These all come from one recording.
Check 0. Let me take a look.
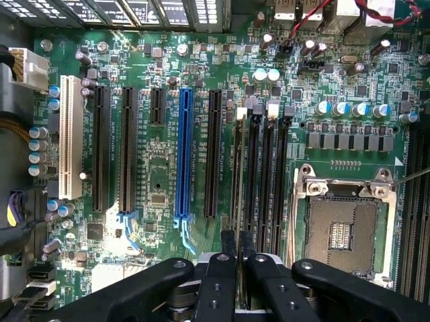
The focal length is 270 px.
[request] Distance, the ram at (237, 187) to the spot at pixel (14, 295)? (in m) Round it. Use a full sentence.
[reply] Measured in 3D, the distance from the ram at (237, 187) to the spot at pixel (14, 295) is 0.18 meters.
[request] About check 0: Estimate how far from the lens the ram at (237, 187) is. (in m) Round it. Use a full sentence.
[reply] The distance from the camera to the ram at (237, 187) is 0.19 meters.
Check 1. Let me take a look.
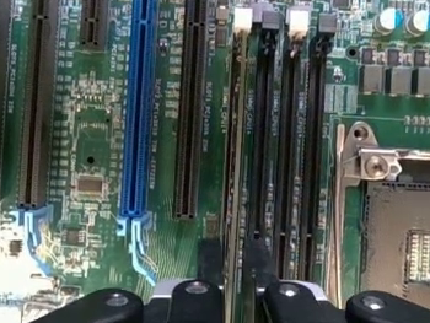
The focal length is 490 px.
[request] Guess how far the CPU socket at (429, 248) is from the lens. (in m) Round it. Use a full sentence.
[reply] The CPU socket at (429, 248) is at a depth of 0.19 meters.
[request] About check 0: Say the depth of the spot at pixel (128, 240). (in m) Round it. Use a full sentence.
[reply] From the lens, the spot at pixel (128, 240) is about 0.18 meters away.
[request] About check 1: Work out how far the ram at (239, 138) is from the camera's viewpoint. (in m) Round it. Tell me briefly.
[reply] The ram at (239, 138) is at a depth of 0.19 meters.
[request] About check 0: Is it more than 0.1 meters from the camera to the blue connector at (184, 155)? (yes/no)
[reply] Yes.
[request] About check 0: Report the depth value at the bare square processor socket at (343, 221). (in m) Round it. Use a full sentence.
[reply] The bare square processor socket at (343, 221) is at a depth of 0.19 meters.
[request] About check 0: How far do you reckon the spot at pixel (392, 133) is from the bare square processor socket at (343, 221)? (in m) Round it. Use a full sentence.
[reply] From the spot at pixel (392, 133) to the bare square processor socket at (343, 221) it is 0.07 meters.
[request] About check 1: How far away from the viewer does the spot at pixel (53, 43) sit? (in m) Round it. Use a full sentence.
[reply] From where the picture was taken, the spot at pixel (53, 43) is about 0.19 meters away.
